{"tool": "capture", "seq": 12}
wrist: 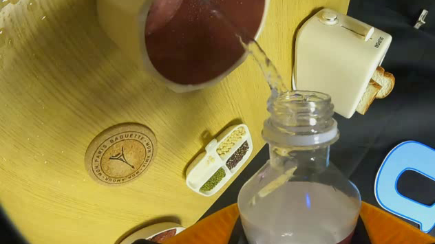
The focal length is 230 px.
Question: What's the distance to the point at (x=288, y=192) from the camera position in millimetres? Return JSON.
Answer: {"estimate_mm": 92}

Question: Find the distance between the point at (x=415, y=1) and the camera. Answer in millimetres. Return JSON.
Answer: {"estimate_mm": 540}

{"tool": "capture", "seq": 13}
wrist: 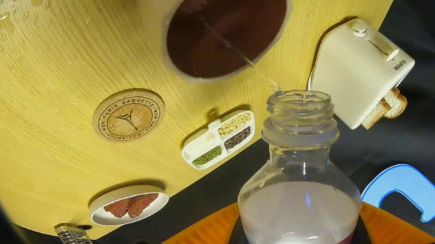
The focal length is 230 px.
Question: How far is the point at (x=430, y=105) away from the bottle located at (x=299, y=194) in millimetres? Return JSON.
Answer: {"estimate_mm": 853}

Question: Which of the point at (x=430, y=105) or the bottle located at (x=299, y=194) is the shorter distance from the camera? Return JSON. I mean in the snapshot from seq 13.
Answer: {"estimate": "bottle located at (x=299, y=194)"}

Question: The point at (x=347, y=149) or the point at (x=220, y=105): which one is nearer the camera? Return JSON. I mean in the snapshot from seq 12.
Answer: {"estimate": "point at (x=220, y=105)"}

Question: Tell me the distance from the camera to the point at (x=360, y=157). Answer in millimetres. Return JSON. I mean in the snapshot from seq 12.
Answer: {"estimate_mm": 542}

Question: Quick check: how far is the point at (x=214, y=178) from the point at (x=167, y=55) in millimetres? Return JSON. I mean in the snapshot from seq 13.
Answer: {"estimate_mm": 592}

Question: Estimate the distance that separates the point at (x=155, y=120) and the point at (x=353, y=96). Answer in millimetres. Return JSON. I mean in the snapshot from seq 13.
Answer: {"estimate_mm": 342}

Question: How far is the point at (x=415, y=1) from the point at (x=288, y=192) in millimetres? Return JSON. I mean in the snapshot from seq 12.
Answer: {"estimate_mm": 1089}

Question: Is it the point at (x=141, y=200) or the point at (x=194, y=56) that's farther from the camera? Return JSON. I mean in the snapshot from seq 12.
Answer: {"estimate": "point at (x=141, y=200)"}

